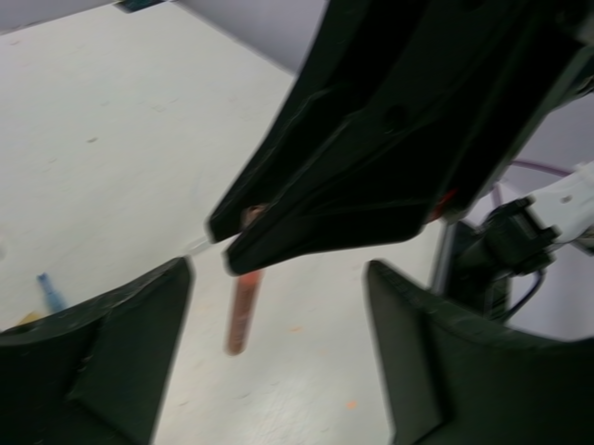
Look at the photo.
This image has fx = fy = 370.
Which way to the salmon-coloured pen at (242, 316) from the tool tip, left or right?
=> left
